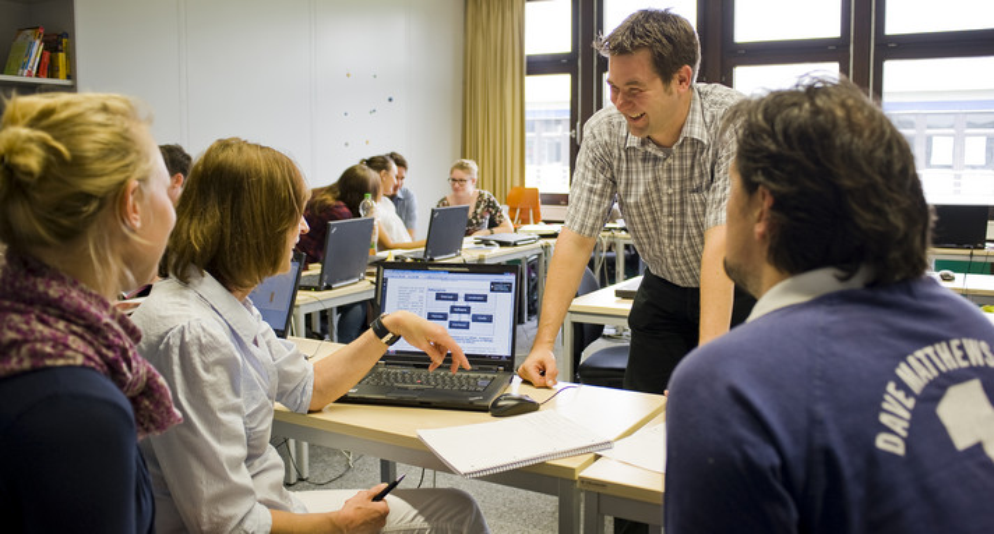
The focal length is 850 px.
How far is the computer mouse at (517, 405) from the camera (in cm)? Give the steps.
Edges: (488, 409), (539, 403)
Real size ≈ 11.0 cm
Size in the image = √((539 - 488)² + (409 - 403)²) = 51 px
Distance = focal length × real size / size in the image = 850 × 11.0 / 51 = 183.3 cm
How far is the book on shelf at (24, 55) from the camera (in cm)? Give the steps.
Edges: (31, 28), (19, 76)
Real size ≈ 28.4 cm
Size in the image = √((31 - 19)² + (76 - 28)²) = 49 px
Distance = focal length × real size / size in the image = 850 × 28.4 / 49 = 492.7 cm
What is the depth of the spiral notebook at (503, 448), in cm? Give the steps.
Edges: (417, 432), (612, 445)
Real size ≈ 37.5 cm
Size in the image = √((612 - 417)² + (445 - 432)²) = 195 px
Distance = focal length × real size / size in the image = 850 × 37.5 / 195 = 163.5 cm
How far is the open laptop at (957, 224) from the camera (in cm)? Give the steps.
Edges: (932, 229), (987, 229)
Real size ≈ 34.7 cm
Size in the image = 987 - 932 = 55 px
Distance = focal length × real size / size in the image = 850 × 34.7 / 55 = 536.3 cm
